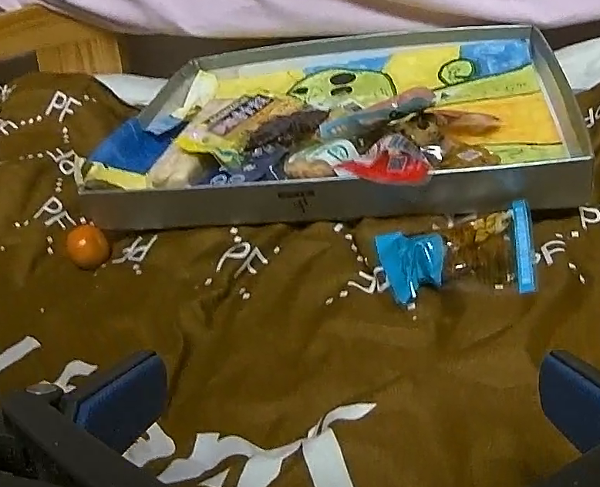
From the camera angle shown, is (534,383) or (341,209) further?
(341,209)

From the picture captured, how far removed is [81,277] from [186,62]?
0.32 meters

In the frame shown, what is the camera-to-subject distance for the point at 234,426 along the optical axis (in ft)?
0.82

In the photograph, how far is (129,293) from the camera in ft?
1.16

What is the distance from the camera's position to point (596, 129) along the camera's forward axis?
36.7 centimetres

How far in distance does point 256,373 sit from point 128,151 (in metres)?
0.25

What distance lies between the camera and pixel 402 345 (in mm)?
270

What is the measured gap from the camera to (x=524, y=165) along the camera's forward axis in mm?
308

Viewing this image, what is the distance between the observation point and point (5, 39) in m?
0.62

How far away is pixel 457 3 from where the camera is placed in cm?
48.8

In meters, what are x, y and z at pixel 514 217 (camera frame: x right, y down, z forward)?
(0.120, -0.014, 0.309)

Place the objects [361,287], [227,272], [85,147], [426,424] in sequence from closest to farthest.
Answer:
[426,424]
[361,287]
[227,272]
[85,147]

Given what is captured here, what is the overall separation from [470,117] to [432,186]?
0.09 m

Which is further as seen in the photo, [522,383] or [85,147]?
[85,147]

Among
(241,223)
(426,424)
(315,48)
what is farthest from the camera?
(315,48)

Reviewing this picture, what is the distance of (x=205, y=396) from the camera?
27.2 cm

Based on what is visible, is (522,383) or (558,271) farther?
(558,271)

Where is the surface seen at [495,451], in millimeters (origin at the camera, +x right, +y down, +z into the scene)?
(67, 74, 185)

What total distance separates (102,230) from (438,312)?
261 mm

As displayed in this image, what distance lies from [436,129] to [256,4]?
10.54 inches

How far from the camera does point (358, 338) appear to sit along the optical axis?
0.928 ft

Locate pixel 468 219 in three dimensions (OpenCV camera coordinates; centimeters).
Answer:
(10.2, -1.4, 33.8)
